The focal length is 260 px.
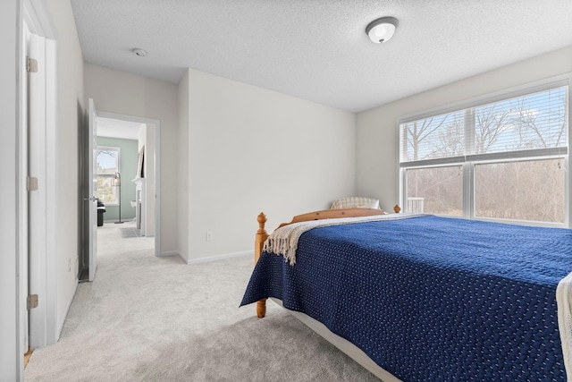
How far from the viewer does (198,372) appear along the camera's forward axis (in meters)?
1.38

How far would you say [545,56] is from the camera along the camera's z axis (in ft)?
9.33

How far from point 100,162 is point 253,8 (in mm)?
7448

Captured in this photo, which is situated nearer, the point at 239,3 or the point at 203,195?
the point at 239,3

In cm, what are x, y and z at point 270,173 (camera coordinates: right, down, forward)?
(-24, -27, 402)

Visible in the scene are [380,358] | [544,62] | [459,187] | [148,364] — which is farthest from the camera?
[459,187]

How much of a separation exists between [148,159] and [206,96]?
2515 millimetres

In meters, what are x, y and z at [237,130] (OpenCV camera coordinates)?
(-0.68, -0.85, 3.69)

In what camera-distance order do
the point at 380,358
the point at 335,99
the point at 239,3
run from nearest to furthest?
the point at 380,358, the point at 239,3, the point at 335,99

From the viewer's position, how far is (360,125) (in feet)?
16.4

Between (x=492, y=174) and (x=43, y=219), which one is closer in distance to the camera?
(x=43, y=219)

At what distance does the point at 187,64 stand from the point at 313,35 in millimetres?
1611

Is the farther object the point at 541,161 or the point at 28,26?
the point at 541,161

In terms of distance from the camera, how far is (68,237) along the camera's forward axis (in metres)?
2.14

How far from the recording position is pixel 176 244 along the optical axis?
12.7ft

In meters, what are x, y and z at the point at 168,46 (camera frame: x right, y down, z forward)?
(-1.27, -1.55, 2.84)

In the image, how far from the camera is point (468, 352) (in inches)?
33.3

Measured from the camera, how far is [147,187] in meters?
5.14

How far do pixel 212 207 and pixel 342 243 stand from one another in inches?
96.9

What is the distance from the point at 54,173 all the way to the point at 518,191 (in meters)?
4.49

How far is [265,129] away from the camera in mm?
3963

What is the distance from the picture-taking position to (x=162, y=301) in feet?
7.46

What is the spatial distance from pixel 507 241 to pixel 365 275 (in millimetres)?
842
